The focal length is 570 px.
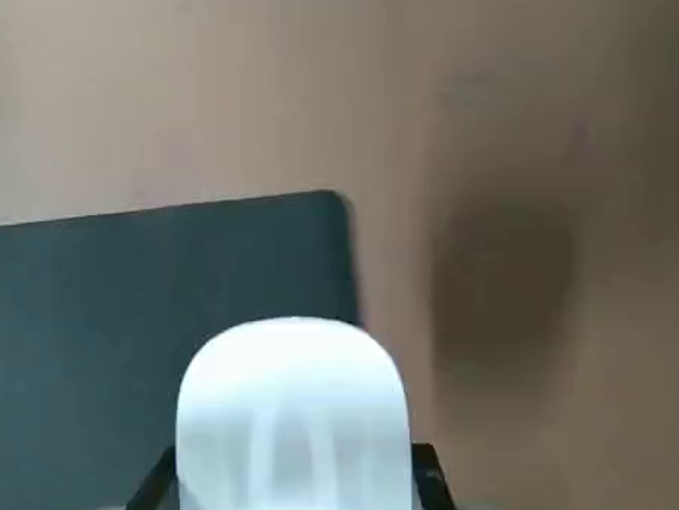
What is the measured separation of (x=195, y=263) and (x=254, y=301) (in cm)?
3.2

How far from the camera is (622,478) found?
278 millimetres

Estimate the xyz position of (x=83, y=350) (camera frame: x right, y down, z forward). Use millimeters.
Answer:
(-120, 45, 264)

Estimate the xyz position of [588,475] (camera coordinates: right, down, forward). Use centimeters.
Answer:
(12.2, 10.8, 27.7)

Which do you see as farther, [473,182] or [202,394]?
[473,182]

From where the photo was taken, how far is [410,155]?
25.5 centimetres

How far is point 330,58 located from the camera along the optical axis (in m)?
0.248

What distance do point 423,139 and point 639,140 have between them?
0.318 ft

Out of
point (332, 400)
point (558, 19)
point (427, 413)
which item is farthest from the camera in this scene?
point (427, 413)

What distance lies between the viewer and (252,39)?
9.71 inches

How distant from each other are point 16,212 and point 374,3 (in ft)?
0.604

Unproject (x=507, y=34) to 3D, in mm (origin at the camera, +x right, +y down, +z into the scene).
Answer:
(73, -95, 248)

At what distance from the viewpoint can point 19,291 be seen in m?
0.260

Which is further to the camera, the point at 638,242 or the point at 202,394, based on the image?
the point at 638,242

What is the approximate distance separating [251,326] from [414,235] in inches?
5.29

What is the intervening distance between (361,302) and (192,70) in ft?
0.419

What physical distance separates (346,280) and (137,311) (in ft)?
0.320

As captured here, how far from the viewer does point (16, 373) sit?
10.47 inches

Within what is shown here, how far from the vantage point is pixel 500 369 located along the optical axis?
0.269 meters

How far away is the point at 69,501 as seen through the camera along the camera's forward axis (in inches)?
10.84

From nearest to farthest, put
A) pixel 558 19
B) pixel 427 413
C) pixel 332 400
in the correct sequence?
1. pixel 332 400
2. pixel 558 19
3. pixel 427 413

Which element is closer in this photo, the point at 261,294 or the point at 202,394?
the point at 202,394

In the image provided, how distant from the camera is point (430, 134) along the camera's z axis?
9.98 inches
